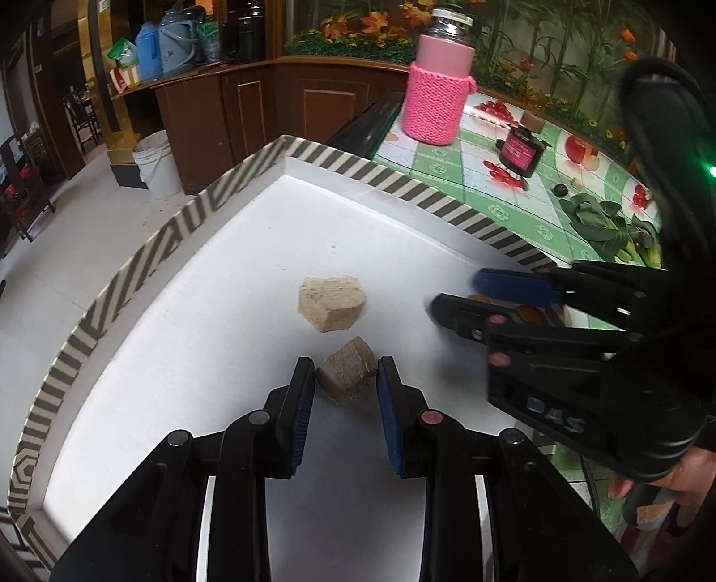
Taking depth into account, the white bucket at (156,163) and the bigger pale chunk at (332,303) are 1653 mm apart.
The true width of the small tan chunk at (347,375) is 27 mm.
